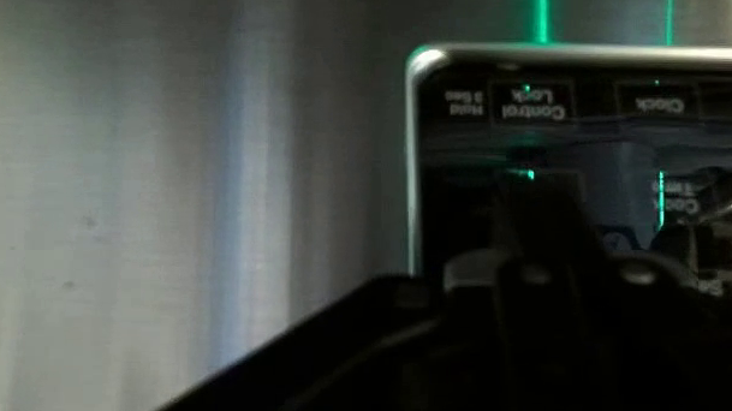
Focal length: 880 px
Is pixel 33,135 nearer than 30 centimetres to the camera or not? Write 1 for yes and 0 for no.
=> 1
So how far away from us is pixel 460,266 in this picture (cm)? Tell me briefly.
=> Relative to the camera, pixel 460,266 sits at a depth of 17.4 centimetres.
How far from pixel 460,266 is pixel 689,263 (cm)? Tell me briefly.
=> In the real scene, pixel 689,263 and pixel 460,266 are separated by 4.8 centimetres, point to point.
